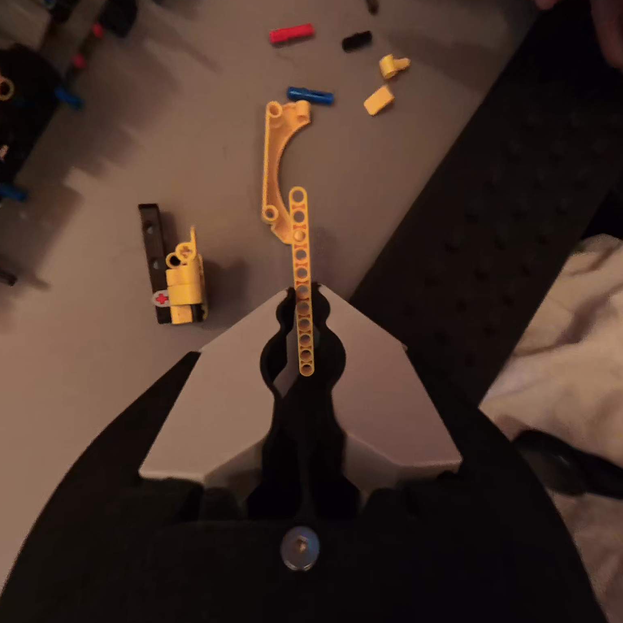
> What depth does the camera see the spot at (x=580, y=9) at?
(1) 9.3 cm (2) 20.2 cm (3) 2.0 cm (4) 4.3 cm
(2)
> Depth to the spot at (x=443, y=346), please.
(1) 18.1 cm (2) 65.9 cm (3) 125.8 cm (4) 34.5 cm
(1)
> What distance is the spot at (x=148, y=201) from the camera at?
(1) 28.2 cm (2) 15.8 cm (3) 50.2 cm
(2)
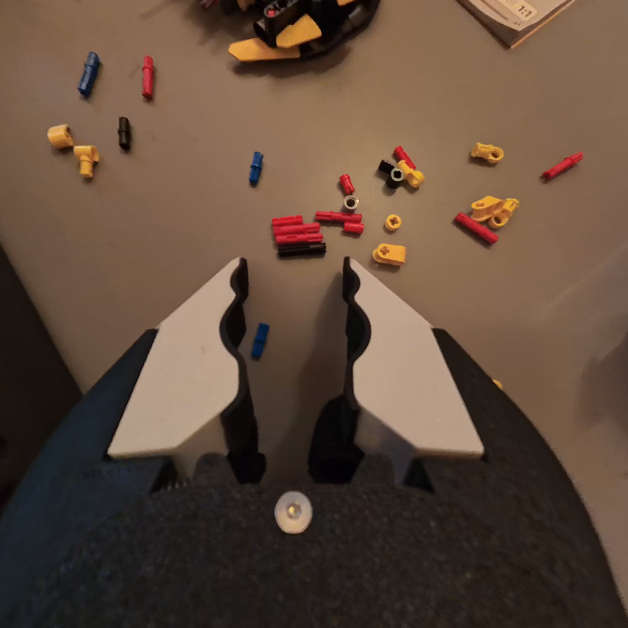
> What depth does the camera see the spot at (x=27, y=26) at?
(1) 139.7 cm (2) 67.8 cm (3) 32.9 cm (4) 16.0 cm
(4)
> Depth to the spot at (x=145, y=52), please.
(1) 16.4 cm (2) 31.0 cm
(1)
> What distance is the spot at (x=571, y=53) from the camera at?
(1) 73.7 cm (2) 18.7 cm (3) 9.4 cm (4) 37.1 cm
(2)
